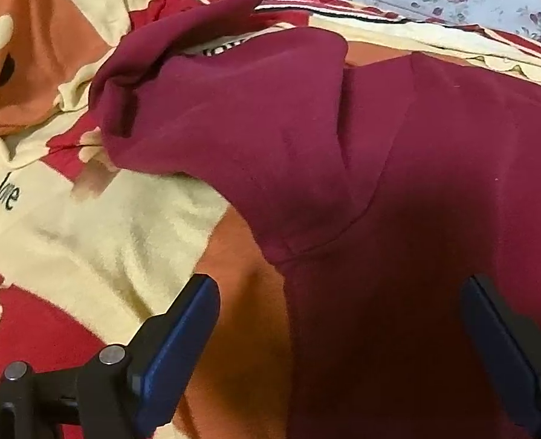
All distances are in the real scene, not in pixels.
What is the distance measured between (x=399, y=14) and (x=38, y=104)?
35.5 cm

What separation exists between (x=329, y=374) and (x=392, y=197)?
86mm

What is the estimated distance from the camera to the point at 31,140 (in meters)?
0.261

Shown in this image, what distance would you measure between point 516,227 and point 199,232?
0.155 m

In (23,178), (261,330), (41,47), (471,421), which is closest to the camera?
(471,421)

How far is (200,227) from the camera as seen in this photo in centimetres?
18.1

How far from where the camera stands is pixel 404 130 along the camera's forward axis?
0.616 ft

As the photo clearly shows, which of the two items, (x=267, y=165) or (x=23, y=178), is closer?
(x=267, y=165)

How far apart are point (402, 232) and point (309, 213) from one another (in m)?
0.046

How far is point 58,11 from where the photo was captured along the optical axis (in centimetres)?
29.3

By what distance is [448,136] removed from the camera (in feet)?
0.598

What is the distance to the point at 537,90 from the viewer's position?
0.209m

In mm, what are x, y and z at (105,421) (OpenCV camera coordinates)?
(-33, 39, 58)

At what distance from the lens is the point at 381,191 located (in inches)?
6.64

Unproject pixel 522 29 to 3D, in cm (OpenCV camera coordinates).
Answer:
(24.2, -18.6, 26.7)

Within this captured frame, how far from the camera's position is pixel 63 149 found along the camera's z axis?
0.244 meters

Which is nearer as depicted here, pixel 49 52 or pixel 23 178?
pixel 23 178

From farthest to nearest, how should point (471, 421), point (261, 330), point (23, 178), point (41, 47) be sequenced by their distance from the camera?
point (41, 47)
point (23, 178)
point (261, 330)
point (471, 421)

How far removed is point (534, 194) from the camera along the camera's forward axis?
0.160 m

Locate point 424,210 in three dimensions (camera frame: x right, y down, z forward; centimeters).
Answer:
(7.1, -0.3, 16.1)

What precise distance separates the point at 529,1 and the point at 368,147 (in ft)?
0.861

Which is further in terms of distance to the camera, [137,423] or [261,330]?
[261,330]

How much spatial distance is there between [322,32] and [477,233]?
5.62 inches
